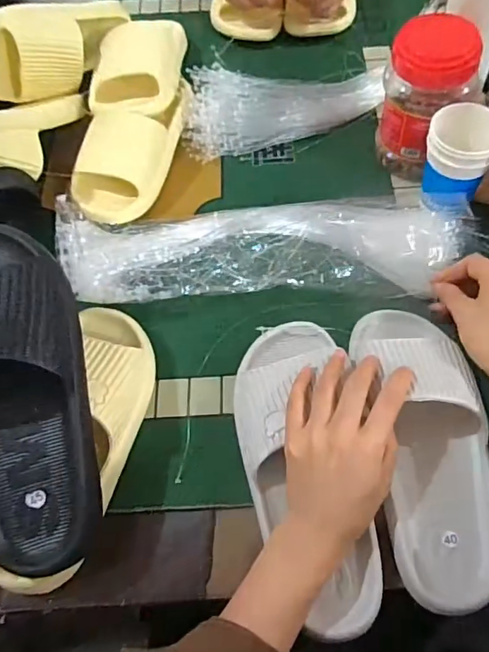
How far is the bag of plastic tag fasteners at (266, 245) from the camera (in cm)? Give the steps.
Opposite edges: (57, 245), (477, 248)
Physical size ≈ 42.4 cm
Apparent size = √((477 - 57)² + (248 - 245)²) = 420 px
Focal length ≈ 490 px
Depth = focal length × physical size / apparent size = 490 × 42.4 / 420 = 49.5 cm
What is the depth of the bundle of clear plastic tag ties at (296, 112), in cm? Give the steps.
Opposite edges: (188, 102), (381, 102)
Physical size ≈ 24.3 cm
Apparent size = 381 - 188 = 193 px
Depth = focal length × physical size / apparent size = 490 × 24.3 / 193 = 61.7 cm
